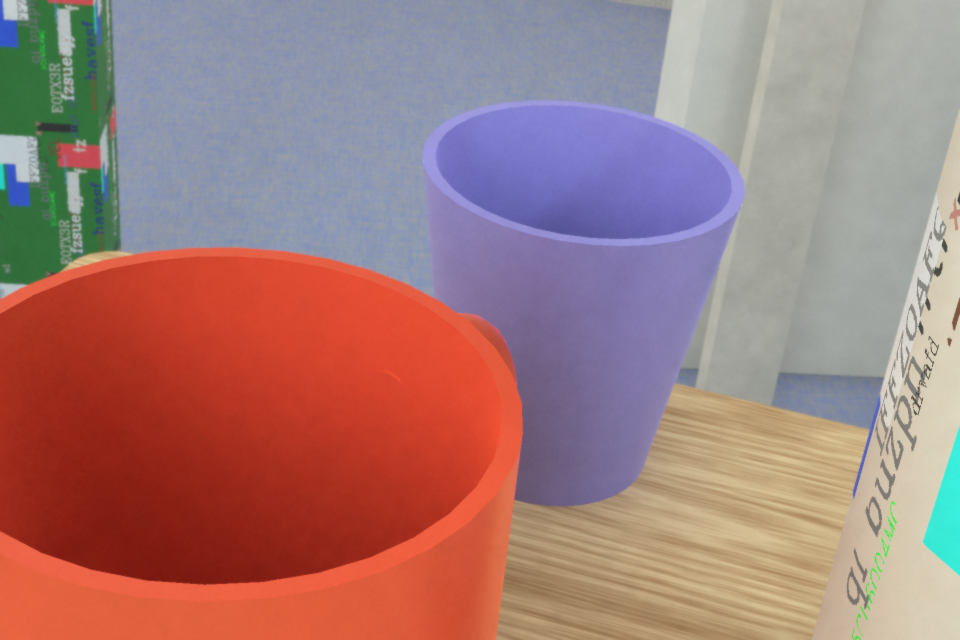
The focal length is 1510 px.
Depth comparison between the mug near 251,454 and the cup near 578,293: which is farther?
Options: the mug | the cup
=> the cup
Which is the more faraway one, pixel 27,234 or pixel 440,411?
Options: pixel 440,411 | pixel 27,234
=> pixel 27,234
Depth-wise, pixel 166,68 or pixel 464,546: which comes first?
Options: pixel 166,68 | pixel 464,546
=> pixel 464,546
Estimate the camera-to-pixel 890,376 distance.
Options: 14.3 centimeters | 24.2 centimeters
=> 24.2 centimeters
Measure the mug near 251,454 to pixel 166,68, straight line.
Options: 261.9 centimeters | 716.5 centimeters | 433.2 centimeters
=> 261.9 centimeters
